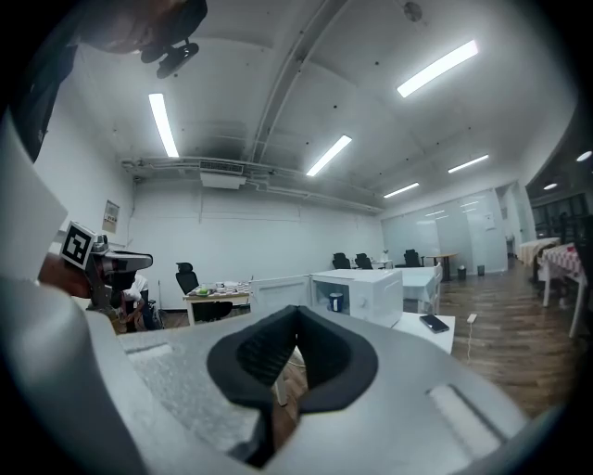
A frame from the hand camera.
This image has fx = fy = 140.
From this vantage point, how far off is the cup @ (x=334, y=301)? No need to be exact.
74 centimeters
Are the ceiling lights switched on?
Yes, they are on.
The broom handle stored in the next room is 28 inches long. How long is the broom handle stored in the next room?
The broom handle is 28 inches long.
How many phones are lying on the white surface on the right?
There is one phone.
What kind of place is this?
A large indoor office-like room
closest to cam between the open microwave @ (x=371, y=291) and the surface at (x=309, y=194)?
the open microwave @ (x=371, y=291)
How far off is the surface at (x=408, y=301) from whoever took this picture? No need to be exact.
113 centimeters
